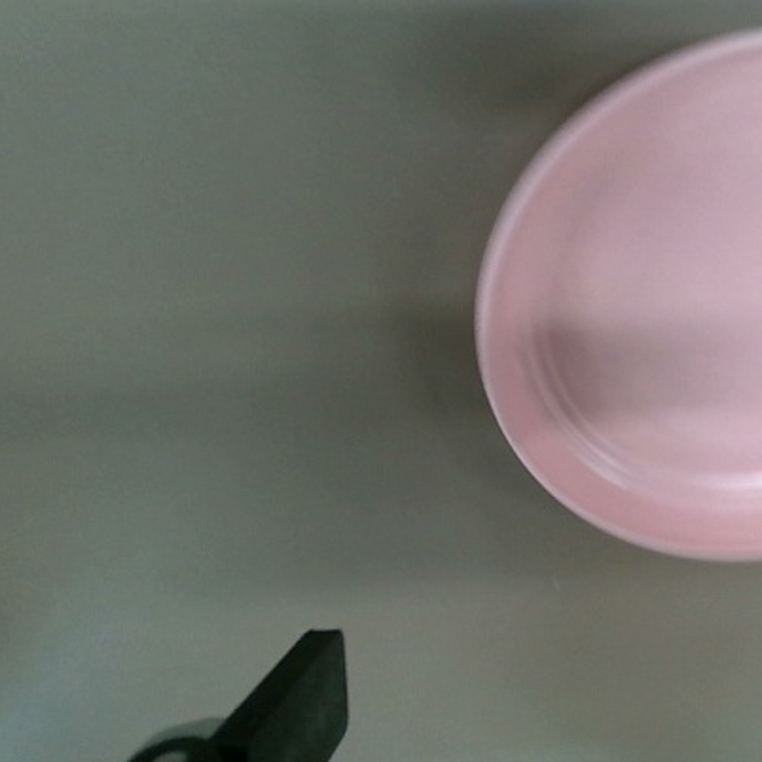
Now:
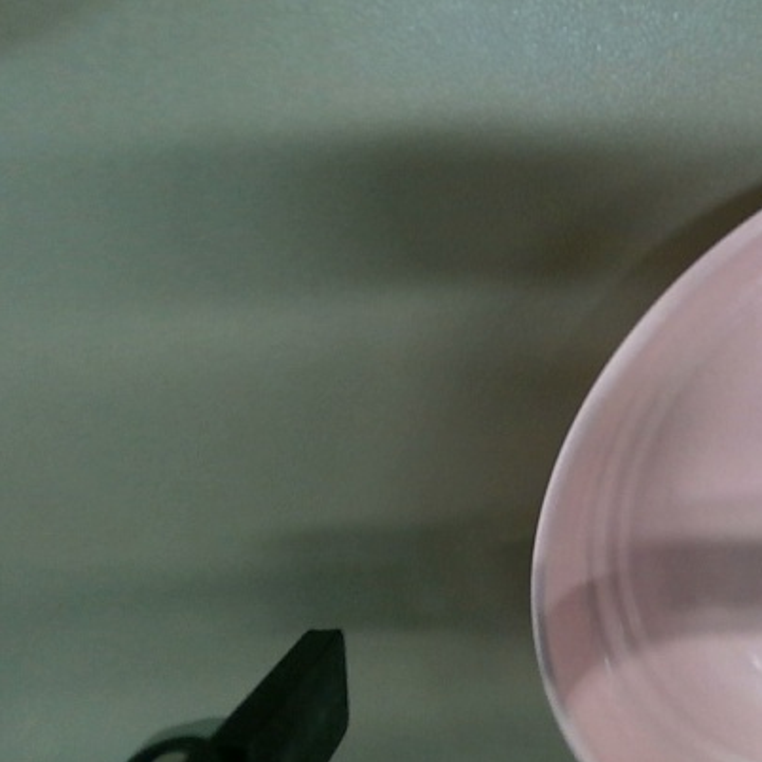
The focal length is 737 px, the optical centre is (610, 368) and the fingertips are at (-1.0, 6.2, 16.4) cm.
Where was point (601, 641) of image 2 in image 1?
[541, 403]
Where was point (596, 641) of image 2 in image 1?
[537, 402]
